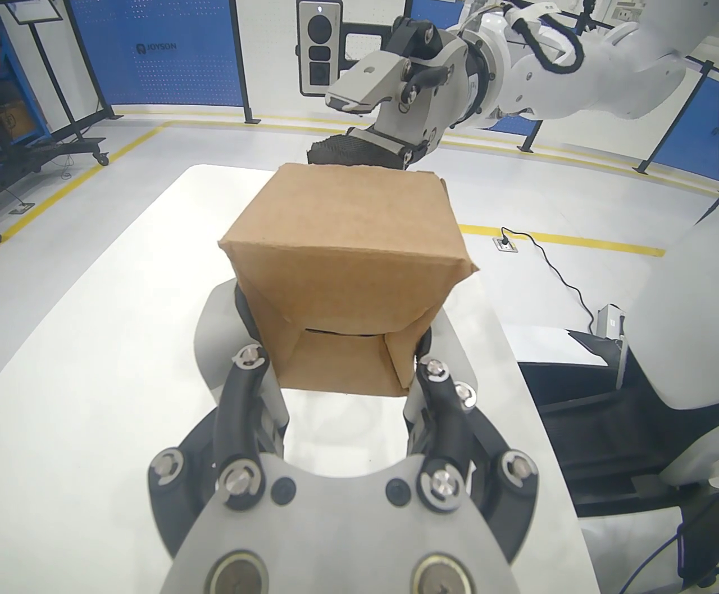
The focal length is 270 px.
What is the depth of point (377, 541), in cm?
4.9
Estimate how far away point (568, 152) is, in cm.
282.3
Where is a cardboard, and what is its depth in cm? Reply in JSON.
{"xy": [345, 260], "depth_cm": 8.1}
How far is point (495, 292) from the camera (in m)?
1.334
